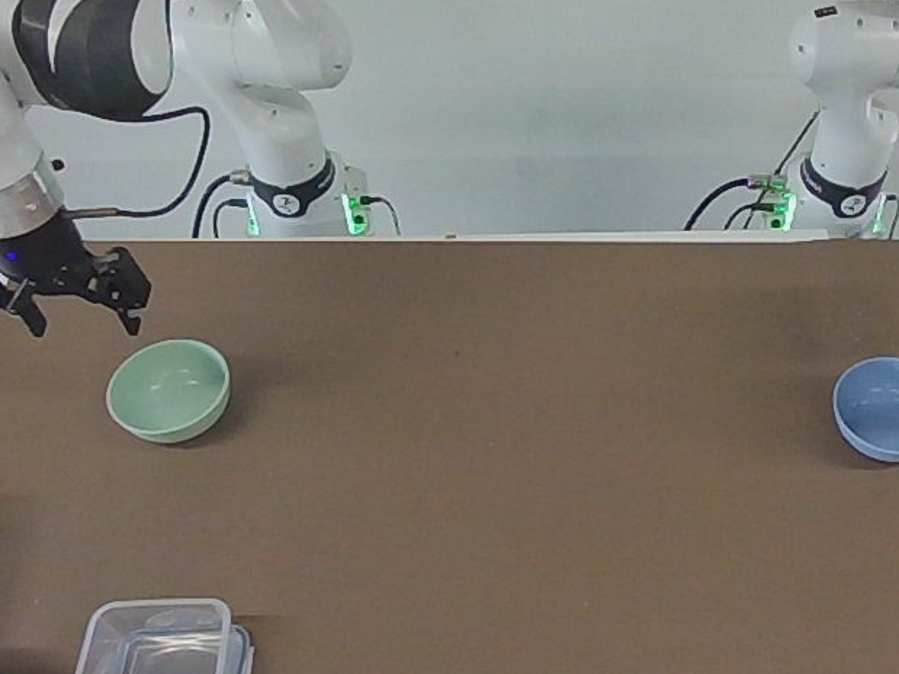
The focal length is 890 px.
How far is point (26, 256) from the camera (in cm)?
76.1
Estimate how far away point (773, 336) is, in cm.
115.5
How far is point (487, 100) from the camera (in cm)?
177.3
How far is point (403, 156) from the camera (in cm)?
187.8
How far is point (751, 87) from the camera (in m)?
1.777
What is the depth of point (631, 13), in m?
1.644
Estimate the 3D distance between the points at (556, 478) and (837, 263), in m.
0.519
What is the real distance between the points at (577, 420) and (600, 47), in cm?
94.3
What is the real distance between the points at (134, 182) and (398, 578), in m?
1.378
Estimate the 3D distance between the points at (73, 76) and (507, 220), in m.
1.391
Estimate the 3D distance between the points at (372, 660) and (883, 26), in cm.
96.0
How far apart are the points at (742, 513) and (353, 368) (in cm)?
50.5
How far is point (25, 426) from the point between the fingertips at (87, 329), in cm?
24.1
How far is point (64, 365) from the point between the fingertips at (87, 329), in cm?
25.3
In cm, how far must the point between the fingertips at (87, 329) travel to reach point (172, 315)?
26.3
